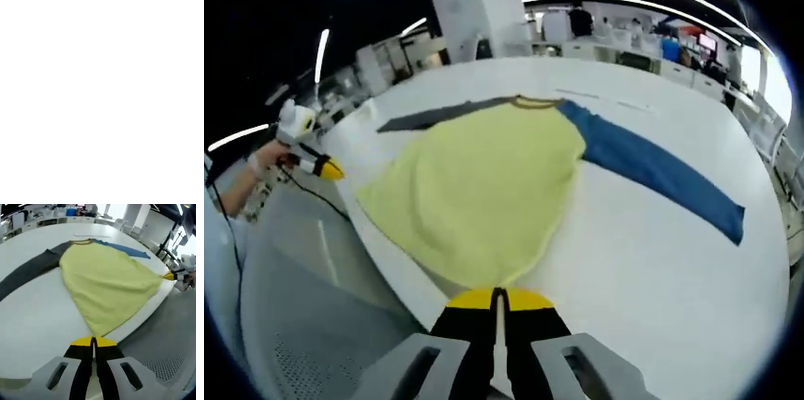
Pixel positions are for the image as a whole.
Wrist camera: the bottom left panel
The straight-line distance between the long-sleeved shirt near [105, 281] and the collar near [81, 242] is 30.0 centimetres.
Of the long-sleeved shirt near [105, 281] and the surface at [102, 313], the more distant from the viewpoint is the long-sleeved shirt near [105, 281].
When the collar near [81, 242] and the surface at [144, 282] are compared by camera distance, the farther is the collar near [81, 242].
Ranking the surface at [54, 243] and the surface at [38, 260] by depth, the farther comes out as the surface at [54, 243].
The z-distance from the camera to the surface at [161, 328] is 22.5 centimetres.
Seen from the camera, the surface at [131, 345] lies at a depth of 17.9 centimetres.
